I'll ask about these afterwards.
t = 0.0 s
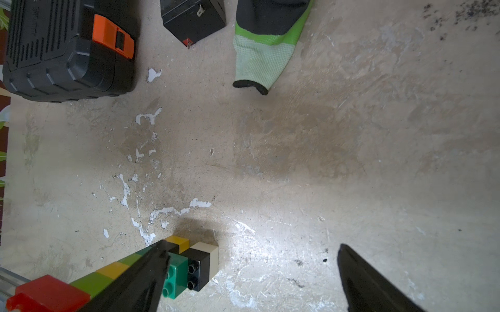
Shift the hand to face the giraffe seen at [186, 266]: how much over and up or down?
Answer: You point straight at the giraffe seen at [186, 266] after moving 2.7 inches to the left and 4.0 inches down.
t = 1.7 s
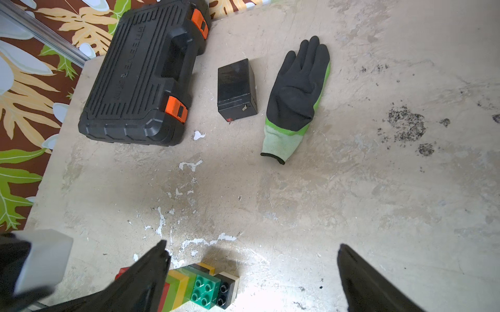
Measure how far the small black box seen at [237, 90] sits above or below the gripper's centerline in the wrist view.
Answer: According to the wrist camera, the small black box seen at [237, 90] sits relative to the claw's center line at 1.6 inches up.
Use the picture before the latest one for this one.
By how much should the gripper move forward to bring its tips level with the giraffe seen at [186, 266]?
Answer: In the gripper's forward direction, the gap from the tips to the giraffe seen at [186, 266] measures 2.3 inches.
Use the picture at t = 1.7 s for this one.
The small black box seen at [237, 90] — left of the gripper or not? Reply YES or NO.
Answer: YES
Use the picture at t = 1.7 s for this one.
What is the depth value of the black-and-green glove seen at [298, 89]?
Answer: The black-and-green glove seen at [298, 89] has a depth from the camera of 13.1 inches.
